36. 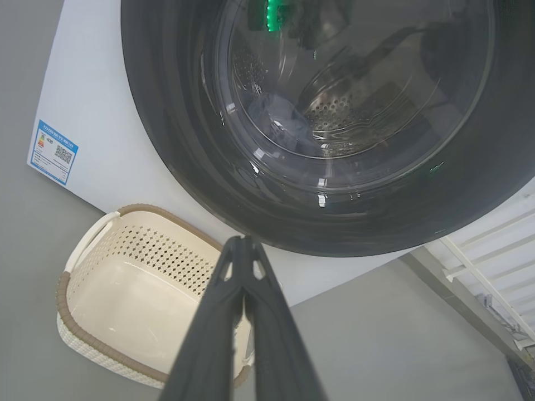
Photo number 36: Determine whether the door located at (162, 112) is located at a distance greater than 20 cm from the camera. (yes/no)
Yes

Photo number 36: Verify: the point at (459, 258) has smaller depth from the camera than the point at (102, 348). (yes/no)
No

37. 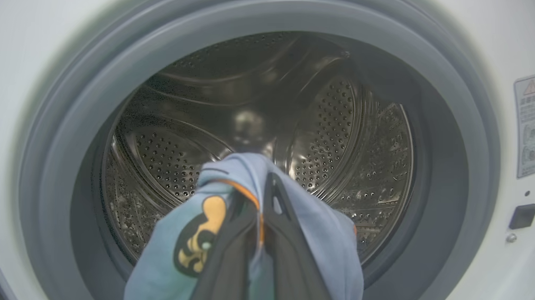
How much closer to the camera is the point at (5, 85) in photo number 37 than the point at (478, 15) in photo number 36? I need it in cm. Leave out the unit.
15.5

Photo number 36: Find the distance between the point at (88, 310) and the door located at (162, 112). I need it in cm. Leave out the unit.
33.5

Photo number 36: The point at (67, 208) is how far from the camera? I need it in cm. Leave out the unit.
47.1

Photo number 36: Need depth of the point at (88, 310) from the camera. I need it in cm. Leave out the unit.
41.2

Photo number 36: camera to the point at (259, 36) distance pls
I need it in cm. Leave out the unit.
30.5

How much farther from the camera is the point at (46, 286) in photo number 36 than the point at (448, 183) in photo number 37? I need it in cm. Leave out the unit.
20.0

